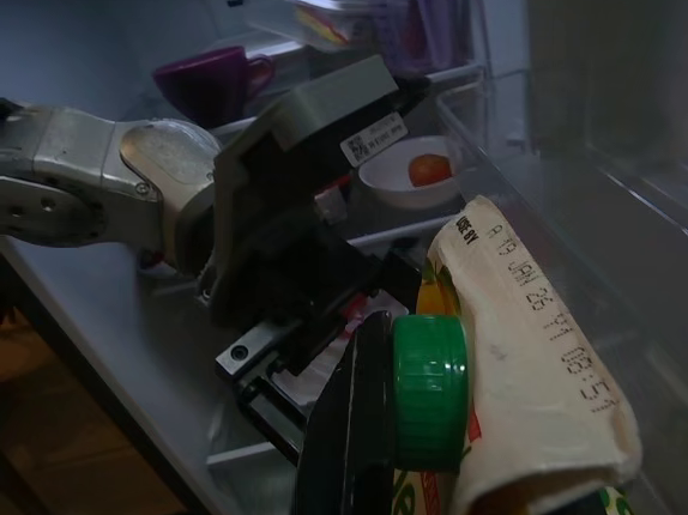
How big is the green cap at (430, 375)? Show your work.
Real size ≈ 2.4 cm
Opposite edges: (430, 315), (430, 470)
Size in the image = 470 - 315 = 155 px
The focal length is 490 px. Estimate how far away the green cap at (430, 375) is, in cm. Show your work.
Depth = focal length · real size / size in the image = 490 · 2.4 / 155 = 7.6 cm
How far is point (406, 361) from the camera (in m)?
0.078
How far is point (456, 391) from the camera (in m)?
0.075
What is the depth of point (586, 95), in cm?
29.8
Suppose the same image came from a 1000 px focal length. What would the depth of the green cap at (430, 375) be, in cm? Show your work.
Depth = focal length · real size / size in the image = 1000 · 2.4 / 155 = 15.5 cm
